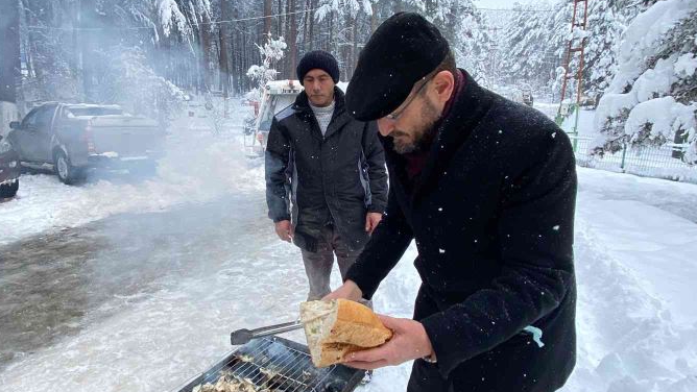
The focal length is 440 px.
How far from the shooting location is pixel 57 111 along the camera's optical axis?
34.4 feet

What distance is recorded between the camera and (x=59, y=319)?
454cm

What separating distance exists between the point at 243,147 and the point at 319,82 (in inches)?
565

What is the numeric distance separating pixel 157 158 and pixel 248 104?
18.3m

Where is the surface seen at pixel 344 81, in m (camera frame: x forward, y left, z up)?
(30.33, 0.28, 7.79)

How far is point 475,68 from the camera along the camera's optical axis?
42.1 metres

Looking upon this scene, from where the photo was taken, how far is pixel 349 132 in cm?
349

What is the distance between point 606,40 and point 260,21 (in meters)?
29.3

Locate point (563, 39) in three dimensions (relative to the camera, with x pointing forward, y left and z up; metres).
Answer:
(35.14, -16.42, 12.01)

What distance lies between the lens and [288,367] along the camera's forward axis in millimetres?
2567

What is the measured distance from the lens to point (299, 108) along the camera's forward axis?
348cm

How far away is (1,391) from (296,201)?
9.19 ft

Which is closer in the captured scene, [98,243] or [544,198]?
[544,198]

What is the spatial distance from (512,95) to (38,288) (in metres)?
36.7

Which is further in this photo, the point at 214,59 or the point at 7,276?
the point at 214,59

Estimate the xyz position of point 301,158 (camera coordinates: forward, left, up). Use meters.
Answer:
(3.52, 0.38, 0.30)

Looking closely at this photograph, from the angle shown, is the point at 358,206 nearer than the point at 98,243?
Yes

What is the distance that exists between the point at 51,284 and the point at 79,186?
216 inches

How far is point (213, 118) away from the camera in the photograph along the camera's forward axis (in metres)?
21.8

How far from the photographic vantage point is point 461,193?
151 centimetres

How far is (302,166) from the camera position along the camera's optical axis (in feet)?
11.6

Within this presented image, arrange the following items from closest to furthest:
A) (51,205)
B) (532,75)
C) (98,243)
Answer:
(98,243) → (51,205) → (532,75)

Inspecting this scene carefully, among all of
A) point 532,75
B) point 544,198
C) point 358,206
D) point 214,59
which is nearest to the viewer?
point 544,198
